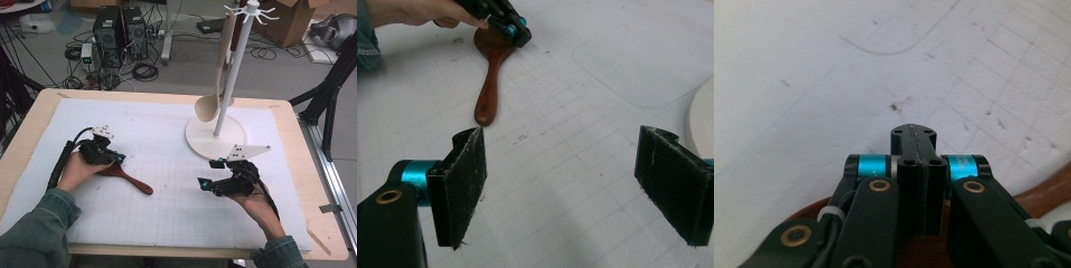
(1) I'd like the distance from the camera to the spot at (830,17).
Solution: 5.8 in
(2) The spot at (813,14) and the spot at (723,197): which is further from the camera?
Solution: the spot at (813,14)
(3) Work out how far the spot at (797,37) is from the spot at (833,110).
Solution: 2.0 in
